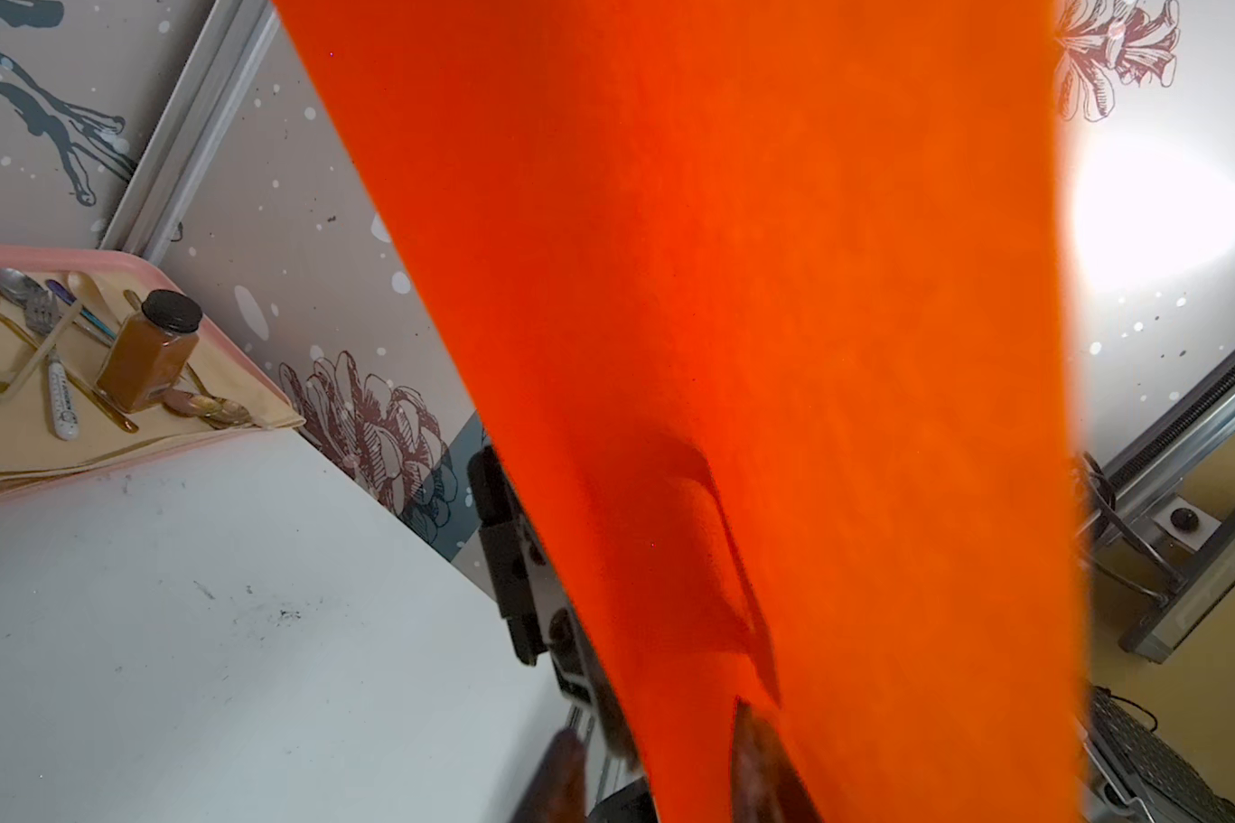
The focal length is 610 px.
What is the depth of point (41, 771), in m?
0.359
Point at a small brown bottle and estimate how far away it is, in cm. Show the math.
Position in the image: (160, 333)
Opposite edges: (120, 409), (180, 294)
Size in the image = √((180 - 120)² + (409 - 294)²) = 130 px
Real size ≈ 11.5 cm
Distance from the camera = focal length × real size / size in the image = 610 × 11.5 / 130 = 54.0 cm
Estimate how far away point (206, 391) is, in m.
0.641
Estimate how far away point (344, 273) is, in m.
0.719
